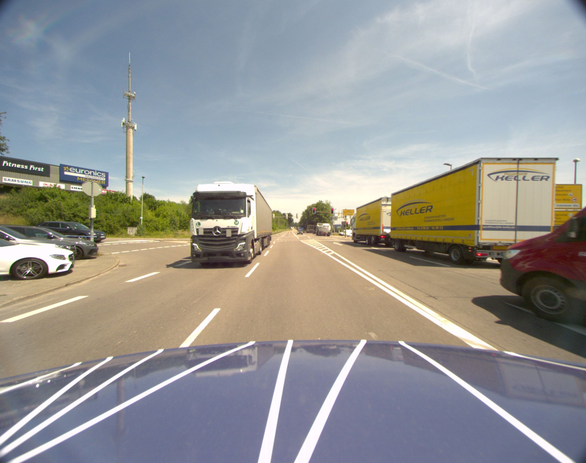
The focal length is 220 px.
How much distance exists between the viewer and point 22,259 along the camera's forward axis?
684 cm

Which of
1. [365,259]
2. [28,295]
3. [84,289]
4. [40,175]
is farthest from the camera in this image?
[40,175]

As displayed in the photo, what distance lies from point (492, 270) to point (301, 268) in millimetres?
7406

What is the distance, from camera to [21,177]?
36.4 metres

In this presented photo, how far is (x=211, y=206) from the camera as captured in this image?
33.6 feet

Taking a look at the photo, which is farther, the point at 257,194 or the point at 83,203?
the point at 83,203

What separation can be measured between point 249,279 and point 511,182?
9557mm

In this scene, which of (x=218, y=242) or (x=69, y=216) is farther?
(x=69, y=216)

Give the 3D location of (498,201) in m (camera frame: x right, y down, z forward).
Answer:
(7.05, -1.01, 7.50)

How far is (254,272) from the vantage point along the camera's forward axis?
8.65 m

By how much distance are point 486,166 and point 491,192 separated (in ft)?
2.97

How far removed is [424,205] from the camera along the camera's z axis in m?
11.2

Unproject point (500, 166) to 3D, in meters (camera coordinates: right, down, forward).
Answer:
(7.16, -2.25, 7.54)

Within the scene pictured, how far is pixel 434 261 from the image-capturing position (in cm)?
1089

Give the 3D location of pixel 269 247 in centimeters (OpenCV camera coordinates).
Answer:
(-224, 152, 2059)

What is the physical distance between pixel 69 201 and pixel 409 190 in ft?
122

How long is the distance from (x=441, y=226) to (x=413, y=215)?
2548mm

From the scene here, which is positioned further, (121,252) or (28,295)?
(121,252)

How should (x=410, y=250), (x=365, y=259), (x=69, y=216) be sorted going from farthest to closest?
(x=69, y=216) > (x=410, y=250) > (x=365, y=259)

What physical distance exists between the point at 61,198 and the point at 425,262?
1582 inches

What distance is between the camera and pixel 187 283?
7.09m

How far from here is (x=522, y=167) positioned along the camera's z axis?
7.44m

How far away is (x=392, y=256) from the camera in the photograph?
505 inches
